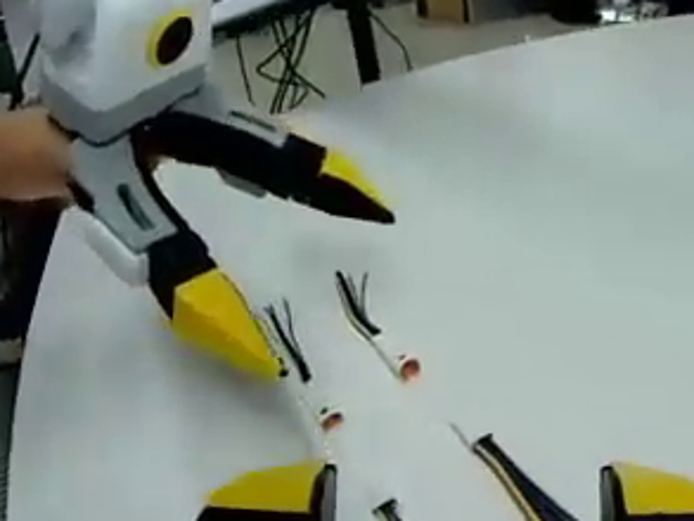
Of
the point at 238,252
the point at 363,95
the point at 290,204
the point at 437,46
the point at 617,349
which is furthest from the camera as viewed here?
the point at 437,46

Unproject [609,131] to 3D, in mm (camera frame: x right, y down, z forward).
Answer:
(226, -115, 382)

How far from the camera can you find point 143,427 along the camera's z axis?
9.29 inches

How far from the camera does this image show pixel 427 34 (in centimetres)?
447.5

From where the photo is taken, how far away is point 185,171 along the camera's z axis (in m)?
0.528

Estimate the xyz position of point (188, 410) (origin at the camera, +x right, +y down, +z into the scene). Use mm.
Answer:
(-83, 75, 238)

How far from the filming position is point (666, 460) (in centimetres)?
15.0

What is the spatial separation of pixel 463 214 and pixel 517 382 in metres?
0.147

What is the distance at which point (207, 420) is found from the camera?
230 millimetres

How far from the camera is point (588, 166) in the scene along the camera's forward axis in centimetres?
33.8

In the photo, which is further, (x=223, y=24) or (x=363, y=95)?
(x=363, y=95)

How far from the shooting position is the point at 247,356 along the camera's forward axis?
0.199 m

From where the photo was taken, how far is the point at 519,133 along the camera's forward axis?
41.2 centimetres

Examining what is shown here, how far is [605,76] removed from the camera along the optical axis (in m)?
0.505

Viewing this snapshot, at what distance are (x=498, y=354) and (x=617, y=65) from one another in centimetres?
51.1

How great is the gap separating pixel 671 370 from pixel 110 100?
0.874 ft

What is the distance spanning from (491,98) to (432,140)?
0.123 meters

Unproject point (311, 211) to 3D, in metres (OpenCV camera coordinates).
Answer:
(-0.027, -0.036, 0.374)

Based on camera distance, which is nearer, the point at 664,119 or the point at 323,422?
the point at 323,422

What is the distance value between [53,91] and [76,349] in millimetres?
186

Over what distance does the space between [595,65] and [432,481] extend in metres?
0.574

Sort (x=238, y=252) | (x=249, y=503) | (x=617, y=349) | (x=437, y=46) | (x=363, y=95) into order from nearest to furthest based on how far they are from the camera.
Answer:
(x=249, y=503) < (x=617, y=349) < (x=238, y=252) < (x=363, y=95) < (x=437, y=46)

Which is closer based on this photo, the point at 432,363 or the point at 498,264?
the point at 432,363
